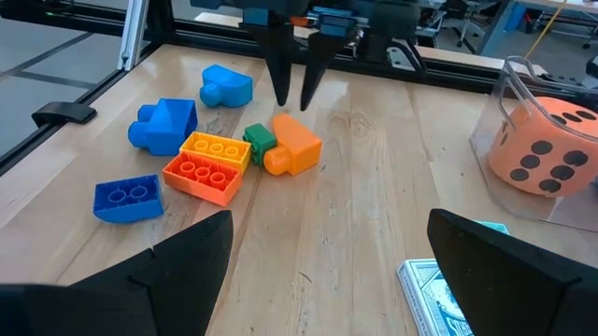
(1) If I put my fingers on the left side of the orange dotted die at column 543, row 157, from the camera's view, are they between the orange dotted die at column 543, row 157 and the blue brick at column 127, row 201?
Solution: Yes.
(2) If the box drawn around the orange dotted die at column 543, row 157 is expanded until it covers the blue brick at column 127, row 201 too, which vertical edge of the box stays where it was, the left or right one?
Solution: Right.
